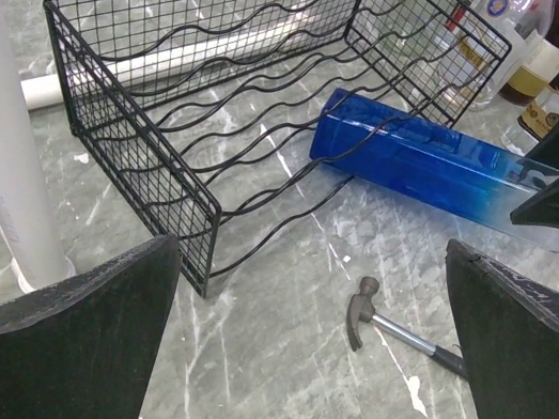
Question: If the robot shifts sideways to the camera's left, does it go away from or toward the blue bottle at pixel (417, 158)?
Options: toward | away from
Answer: away from

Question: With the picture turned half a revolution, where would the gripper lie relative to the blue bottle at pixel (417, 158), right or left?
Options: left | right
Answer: right

